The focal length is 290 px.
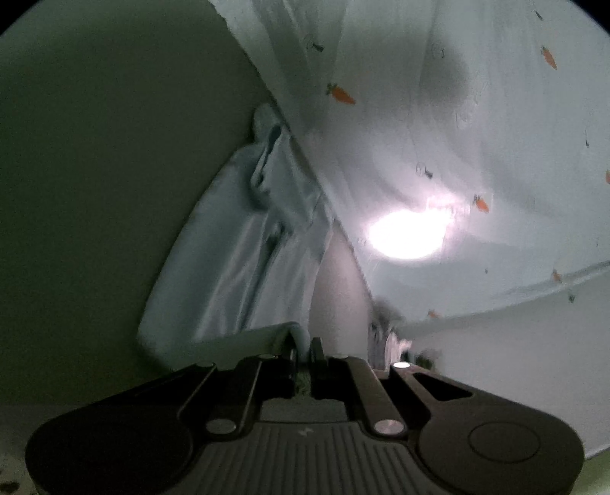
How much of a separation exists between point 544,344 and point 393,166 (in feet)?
2.879

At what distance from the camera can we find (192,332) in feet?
0.786

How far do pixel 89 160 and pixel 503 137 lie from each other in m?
0.811

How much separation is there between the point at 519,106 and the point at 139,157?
0.788 meters

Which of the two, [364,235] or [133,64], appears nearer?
[133,64]

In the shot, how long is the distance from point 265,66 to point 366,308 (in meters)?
0.734

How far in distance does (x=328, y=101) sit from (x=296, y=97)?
0.238ft

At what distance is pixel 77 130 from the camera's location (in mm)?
155

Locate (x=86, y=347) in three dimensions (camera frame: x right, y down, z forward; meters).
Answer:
(-0.148, 0.051, 0.149)

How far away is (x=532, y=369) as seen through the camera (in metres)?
0.748

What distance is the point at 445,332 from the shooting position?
104.3 centimetres

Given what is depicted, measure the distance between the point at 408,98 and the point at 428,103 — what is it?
5.0 centimetres

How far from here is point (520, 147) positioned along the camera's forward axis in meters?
0.537

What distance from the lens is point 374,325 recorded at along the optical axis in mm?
868

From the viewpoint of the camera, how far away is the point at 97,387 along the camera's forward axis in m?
0.148

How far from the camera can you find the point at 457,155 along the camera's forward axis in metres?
0.599

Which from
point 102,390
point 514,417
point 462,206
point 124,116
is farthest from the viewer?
point 462,206

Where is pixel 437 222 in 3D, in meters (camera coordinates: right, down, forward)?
(0.381, -0.144, 0.744)

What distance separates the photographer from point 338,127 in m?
0.598

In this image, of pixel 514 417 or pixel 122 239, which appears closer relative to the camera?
pixel 514 417

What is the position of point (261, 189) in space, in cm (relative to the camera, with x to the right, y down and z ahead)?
(-5.8, -11.5, 37.7)

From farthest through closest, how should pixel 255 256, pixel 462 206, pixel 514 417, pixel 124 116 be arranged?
pixel 462 206
pixel 255 256
pixel 124 116
pixel 514 417

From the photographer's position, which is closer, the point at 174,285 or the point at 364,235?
the point at 174,285
